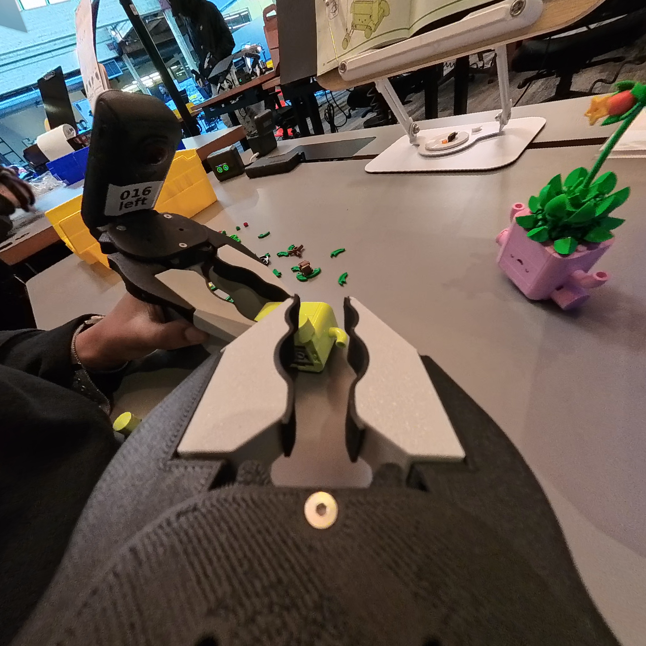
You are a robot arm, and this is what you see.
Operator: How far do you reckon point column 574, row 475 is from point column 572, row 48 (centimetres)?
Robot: Approximately 216.7 cm.
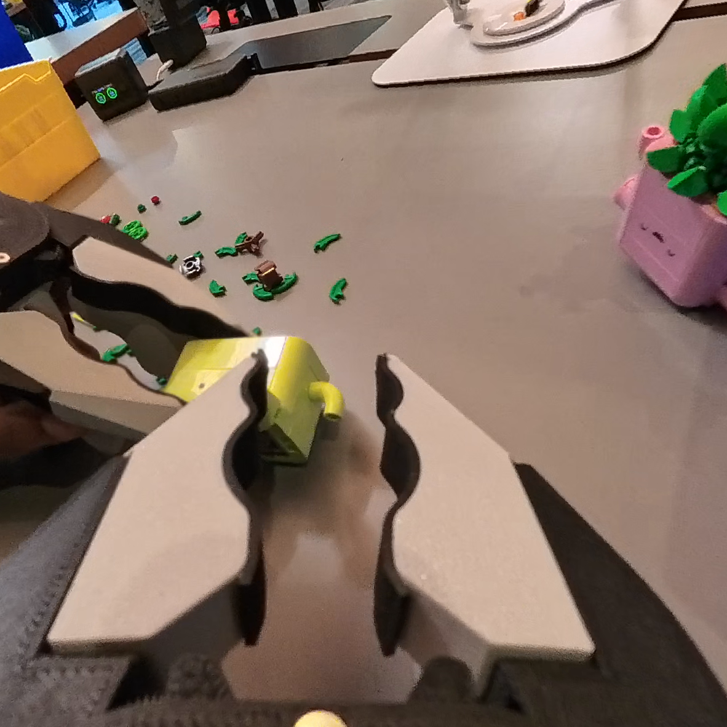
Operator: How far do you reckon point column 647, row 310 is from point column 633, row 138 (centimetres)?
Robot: Approximately 13.7 cm.
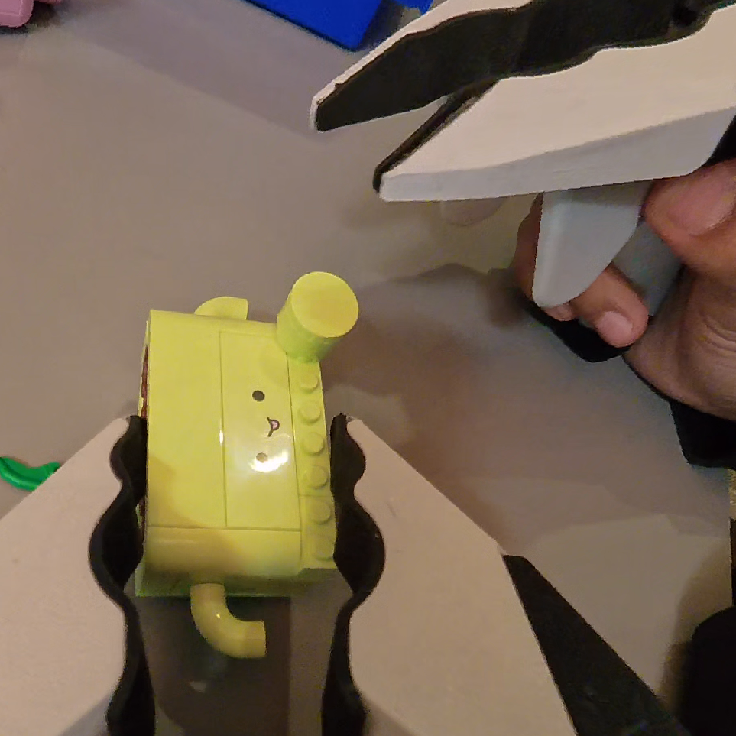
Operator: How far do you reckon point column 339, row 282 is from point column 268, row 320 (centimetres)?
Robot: Approximately 6.6 cm.
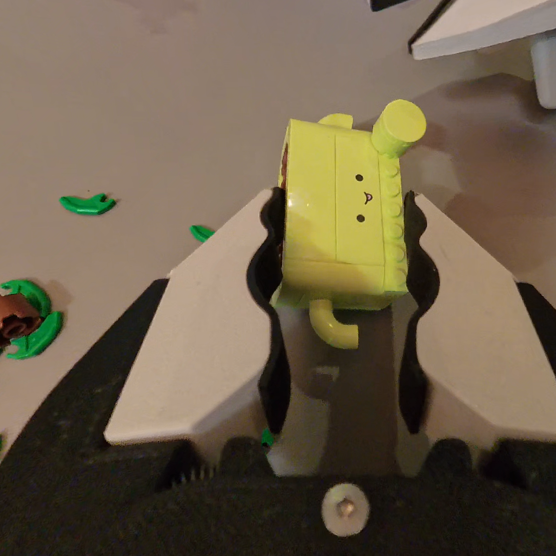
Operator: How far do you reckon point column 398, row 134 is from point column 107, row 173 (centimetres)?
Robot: Approximately 12.2 cm.
